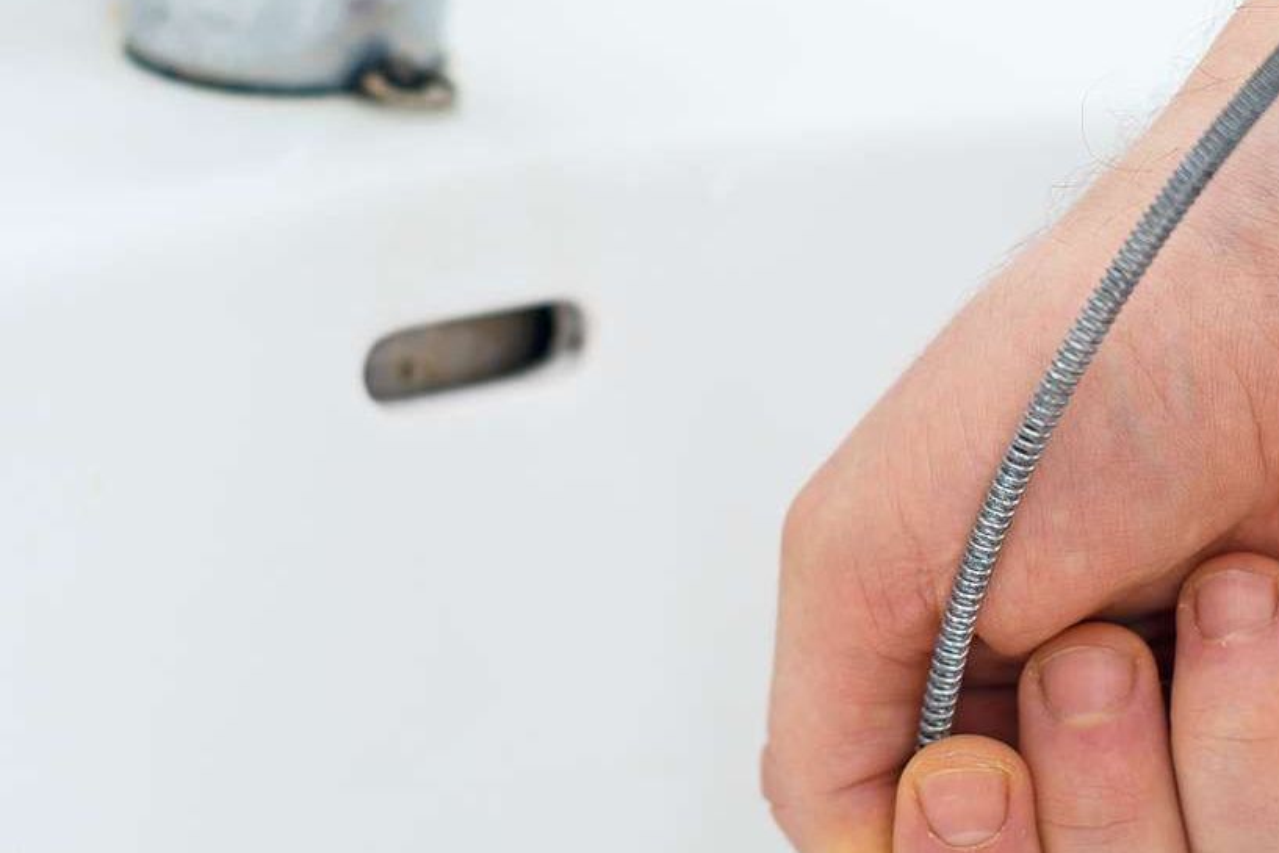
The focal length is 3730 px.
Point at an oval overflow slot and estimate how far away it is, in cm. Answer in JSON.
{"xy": [471, 351], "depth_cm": 58.0}
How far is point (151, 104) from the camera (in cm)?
56.7
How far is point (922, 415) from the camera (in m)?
0.49
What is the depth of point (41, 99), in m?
0.56
